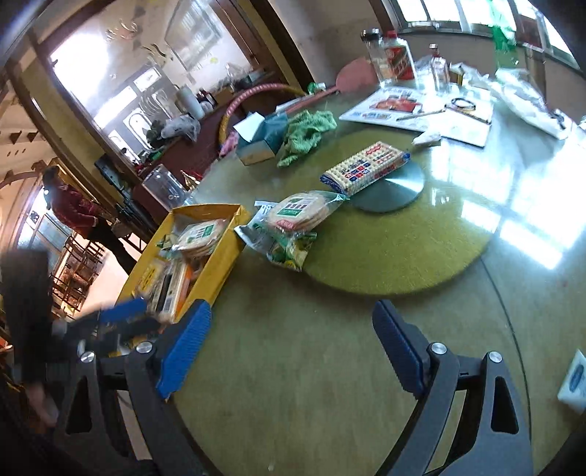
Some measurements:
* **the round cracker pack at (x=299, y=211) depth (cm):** 25.6
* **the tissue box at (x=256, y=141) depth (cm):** 42.7
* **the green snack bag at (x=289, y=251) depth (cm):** 23.2
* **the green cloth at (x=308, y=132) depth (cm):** 40.1
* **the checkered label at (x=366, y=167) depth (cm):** 27.9
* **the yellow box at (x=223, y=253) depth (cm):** 28.4
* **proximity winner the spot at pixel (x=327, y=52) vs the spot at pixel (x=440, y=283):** spot at pixel (x=440, y=283)
